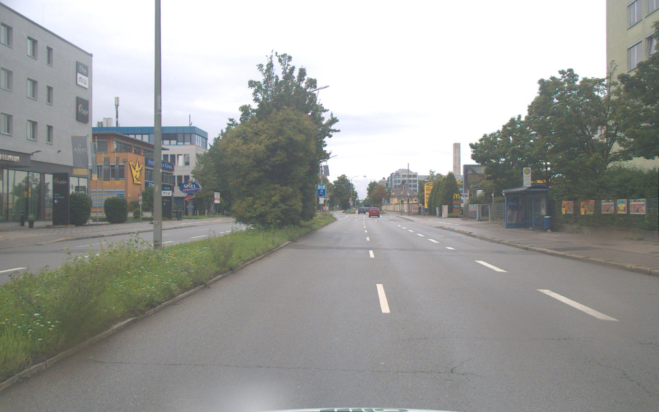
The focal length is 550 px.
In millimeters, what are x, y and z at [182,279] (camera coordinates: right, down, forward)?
(-2530, 1216, 9202)

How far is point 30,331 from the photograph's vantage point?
207 inches

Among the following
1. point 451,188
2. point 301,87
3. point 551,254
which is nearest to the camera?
point 551,254

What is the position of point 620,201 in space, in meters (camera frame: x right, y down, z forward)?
(13.13, -0.08, 25.48)

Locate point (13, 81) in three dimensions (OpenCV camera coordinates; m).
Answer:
(-24.04, -8.59, 41.42)

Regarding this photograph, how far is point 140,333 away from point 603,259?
15.0m

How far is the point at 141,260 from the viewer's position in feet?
30.5

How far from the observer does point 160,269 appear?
9619mm

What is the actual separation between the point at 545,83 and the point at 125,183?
176ft

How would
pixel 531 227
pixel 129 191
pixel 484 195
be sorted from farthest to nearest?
1. pixel 129 191
2. pixel 484 195
3. pixel 531 227

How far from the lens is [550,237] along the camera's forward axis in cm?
2816

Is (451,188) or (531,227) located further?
(451,188)

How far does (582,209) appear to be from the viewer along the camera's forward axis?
29.3 m

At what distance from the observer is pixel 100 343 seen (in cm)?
599

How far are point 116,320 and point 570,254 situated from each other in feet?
54.1

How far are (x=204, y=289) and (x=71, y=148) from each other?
1786 inches

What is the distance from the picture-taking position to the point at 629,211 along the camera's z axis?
2485cm

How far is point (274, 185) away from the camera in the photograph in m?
26.5

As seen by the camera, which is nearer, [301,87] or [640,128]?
[640,128]

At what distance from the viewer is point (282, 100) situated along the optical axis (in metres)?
26.8

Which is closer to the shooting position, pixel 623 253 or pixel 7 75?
pixel 623 253

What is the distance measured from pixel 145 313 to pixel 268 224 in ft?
61.6

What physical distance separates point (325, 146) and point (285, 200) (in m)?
6.82
